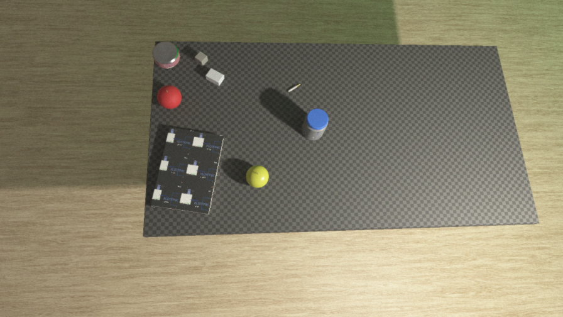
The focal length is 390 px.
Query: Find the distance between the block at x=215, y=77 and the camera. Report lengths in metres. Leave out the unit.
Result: 1.27
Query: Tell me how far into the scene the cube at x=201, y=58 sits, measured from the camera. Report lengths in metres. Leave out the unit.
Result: 1.28
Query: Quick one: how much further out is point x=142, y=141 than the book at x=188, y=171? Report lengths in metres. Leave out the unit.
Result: 0.83
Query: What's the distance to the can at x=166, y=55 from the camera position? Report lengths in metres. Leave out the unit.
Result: 1.26
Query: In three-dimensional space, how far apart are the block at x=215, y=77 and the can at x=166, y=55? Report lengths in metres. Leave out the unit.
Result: 0.18
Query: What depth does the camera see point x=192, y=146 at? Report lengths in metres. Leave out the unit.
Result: 1.19
